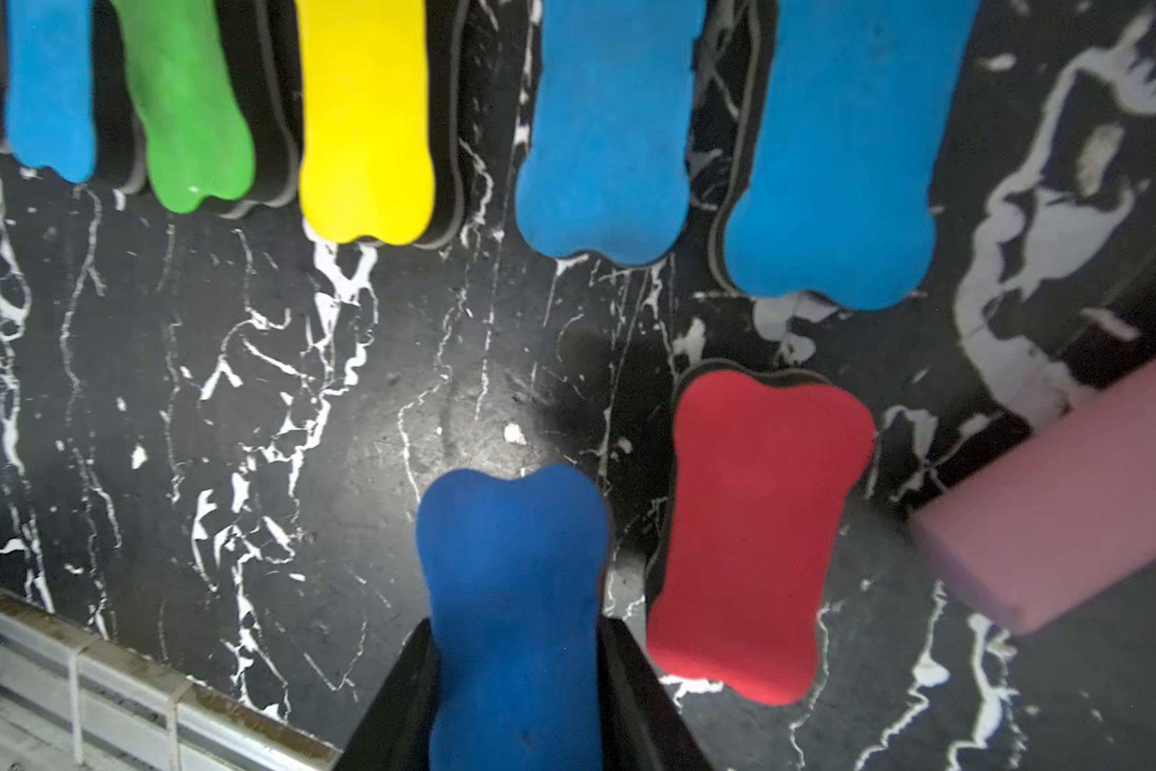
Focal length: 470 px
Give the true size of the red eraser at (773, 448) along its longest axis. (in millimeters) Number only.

67

